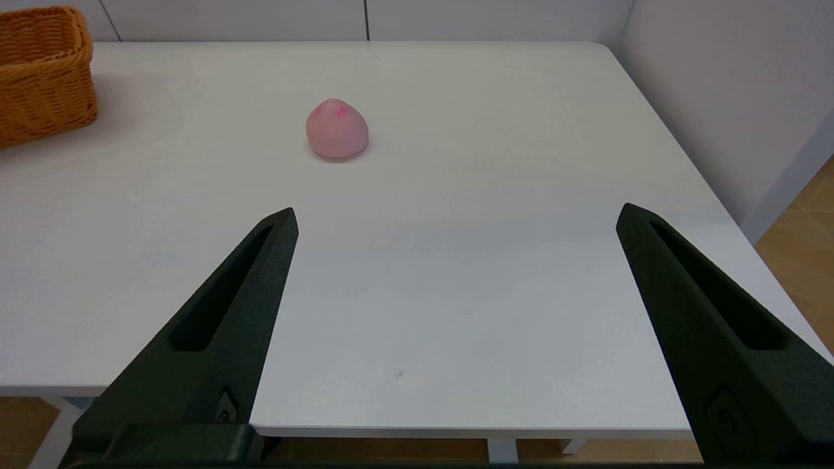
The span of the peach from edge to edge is 6 cm.
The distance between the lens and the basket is 43 cm.
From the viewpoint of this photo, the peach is 42 cm away.
